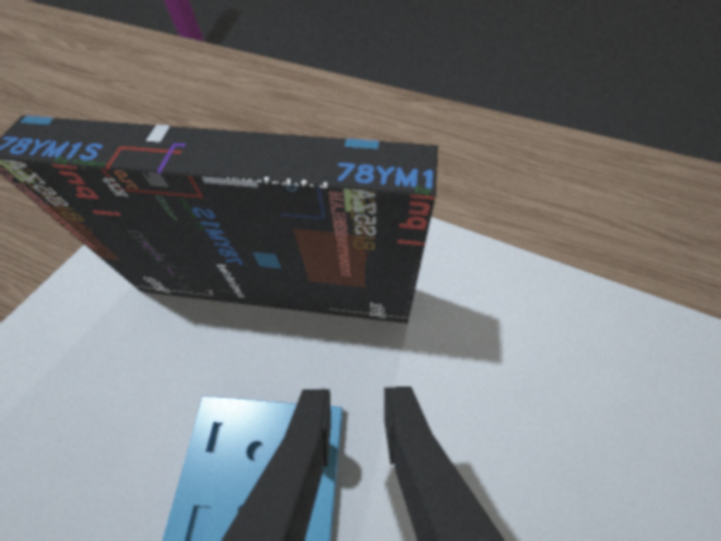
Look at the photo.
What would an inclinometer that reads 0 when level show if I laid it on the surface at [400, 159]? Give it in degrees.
About 0°
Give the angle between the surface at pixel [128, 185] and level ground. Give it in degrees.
About 90°
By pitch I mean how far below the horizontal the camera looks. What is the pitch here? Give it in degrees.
About 59°
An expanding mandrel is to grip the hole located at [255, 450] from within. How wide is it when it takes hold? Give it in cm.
About 1 cm
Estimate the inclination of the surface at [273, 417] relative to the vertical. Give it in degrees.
About 90°
